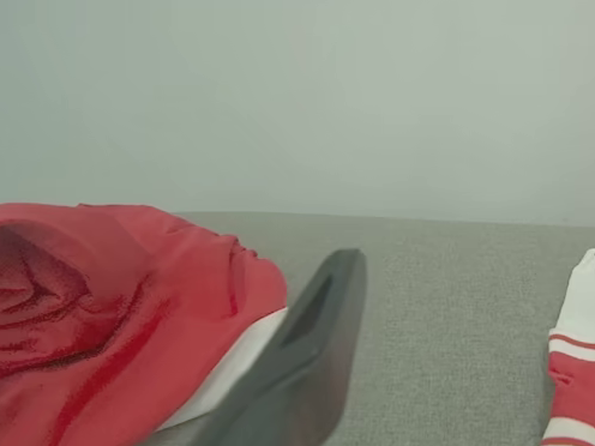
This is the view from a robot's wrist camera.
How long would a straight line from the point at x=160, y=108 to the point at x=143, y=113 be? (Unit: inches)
0.8
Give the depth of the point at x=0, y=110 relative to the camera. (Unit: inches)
28.9
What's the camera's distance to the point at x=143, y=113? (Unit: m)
0.694
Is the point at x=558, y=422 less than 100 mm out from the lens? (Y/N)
N.
